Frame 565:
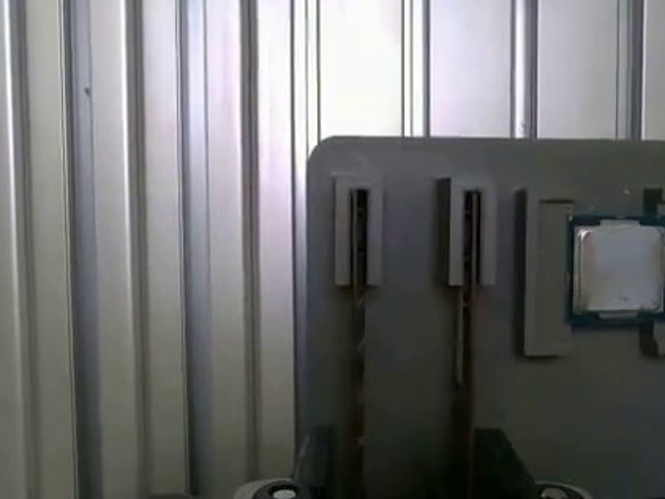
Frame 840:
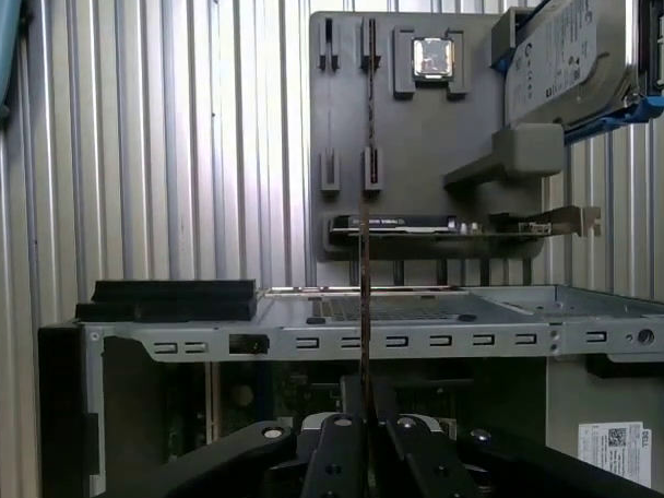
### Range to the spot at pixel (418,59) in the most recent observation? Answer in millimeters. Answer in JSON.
{"estimate_mm": 363}

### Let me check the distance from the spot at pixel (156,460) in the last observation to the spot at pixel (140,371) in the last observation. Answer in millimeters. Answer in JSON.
{"estimate_mm": 83}

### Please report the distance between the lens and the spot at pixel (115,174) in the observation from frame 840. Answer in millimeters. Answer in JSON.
{"estimate_mm": 371}

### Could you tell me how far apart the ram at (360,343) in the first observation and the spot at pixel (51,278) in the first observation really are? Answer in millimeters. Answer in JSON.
{"estimate_mm": 111}

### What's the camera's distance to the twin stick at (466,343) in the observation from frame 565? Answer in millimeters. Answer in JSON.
{"estimate_mm": 212}

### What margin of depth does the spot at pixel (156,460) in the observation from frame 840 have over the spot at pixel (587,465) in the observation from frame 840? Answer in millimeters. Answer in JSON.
{"estimate_mm": 250}

